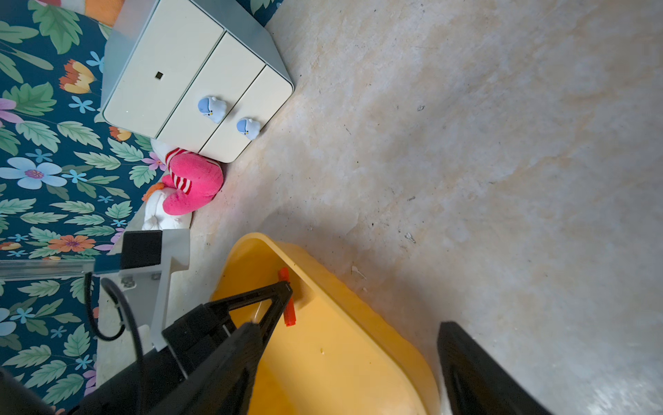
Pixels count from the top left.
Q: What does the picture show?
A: A robot gripper reaches over a yellow bin on a marbled surface, near a small white cabinet and a floral wall.
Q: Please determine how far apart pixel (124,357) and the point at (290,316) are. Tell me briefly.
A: Roughly 58.1cm.
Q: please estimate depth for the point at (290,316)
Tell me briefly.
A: That's 24.2cm.
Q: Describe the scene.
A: A yellow bin sits on a beige, marbled surface, with black gripper parts around it and a small red piece near a black tip inside. Further back are a small white cabinet with blue-and-white knobs and a pink plush-like object. Behind them is a dark blue wall covering with a colourful floral pattern.
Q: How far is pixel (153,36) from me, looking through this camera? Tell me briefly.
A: Pixel (153,36) sits about 23.0cm away.
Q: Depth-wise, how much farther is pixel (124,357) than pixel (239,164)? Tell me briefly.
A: About 14.2cm.
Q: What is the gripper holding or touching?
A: Apparently a small red piece
